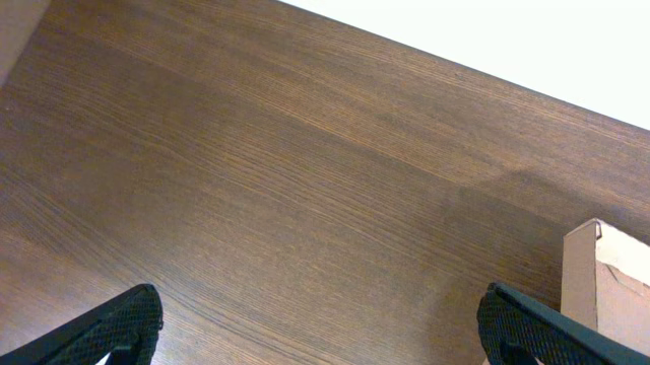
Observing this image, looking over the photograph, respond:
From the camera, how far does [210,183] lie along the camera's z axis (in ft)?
1.376

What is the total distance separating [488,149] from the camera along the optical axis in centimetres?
40.8

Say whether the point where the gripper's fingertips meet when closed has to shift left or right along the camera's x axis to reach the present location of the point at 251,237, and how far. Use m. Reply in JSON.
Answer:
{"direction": "left", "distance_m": 0.092}

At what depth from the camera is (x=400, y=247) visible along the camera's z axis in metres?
0.394

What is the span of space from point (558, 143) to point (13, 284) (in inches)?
27.66

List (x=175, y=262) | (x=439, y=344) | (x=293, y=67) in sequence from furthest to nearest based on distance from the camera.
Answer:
(x=293, y=67), (x=175, y=262), (x=439, y=344)

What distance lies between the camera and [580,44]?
32.8cm

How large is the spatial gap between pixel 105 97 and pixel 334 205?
0.347m

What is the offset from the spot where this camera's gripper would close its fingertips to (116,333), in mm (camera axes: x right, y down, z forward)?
(-47, 1, -21)

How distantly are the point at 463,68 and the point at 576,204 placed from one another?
8.51 inches

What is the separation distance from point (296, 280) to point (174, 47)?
357 millimetres

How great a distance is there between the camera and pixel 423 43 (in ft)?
1.391

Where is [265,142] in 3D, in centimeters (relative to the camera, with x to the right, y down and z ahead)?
(-7.9, -5.3, 42.4)

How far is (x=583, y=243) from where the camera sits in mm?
321

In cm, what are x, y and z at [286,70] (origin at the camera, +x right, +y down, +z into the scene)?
(-5.4, -15.1, 43.9)

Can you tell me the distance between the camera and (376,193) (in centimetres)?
40.6

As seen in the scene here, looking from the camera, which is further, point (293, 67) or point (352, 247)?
point (293, 67)

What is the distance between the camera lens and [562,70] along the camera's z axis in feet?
1.214

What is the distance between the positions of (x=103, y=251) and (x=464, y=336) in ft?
1.477

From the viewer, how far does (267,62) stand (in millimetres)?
443

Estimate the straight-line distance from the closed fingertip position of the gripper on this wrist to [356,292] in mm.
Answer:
311

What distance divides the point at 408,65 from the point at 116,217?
16.77 inches

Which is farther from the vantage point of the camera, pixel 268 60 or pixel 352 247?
pixel 268 60

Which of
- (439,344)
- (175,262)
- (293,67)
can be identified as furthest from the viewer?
(293,67)

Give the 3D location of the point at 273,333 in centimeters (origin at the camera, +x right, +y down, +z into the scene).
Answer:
(-6.3, 17.6, 38.6)

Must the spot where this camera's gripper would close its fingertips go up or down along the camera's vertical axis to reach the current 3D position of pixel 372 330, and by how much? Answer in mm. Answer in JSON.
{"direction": "down", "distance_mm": 137}

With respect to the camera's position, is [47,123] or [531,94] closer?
[531,94]
